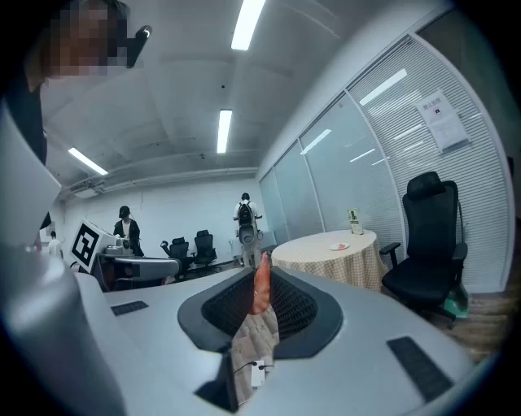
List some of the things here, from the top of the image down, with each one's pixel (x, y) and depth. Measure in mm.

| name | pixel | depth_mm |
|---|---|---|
| white paper sign | [356, 227] | 985 |
| black office chair | [178, 249] | 2516 |
| black office chair | [206, 254] | 2750 |

